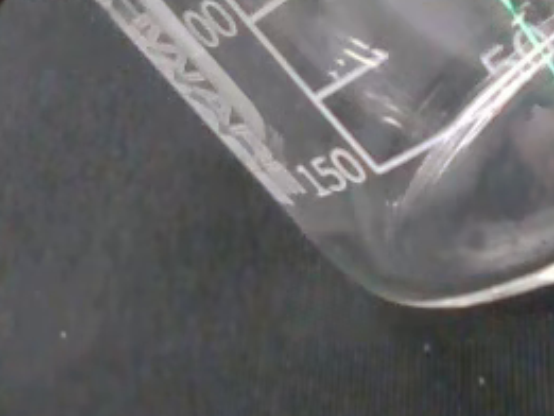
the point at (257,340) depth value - 15.9 centimetres.
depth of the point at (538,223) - 14.7 centimetres.
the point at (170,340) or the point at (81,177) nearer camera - The point at (170,340).
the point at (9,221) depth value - 19.6 centimetres.
